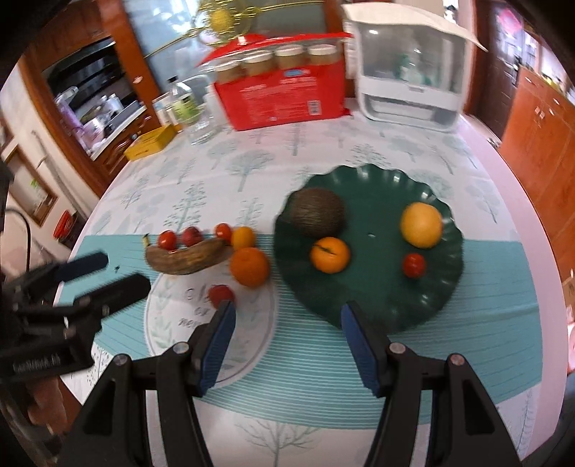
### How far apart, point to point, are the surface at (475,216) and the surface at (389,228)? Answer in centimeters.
16.8 cm

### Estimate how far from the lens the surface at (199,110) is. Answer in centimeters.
53.1 cm

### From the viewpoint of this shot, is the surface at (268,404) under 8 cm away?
no

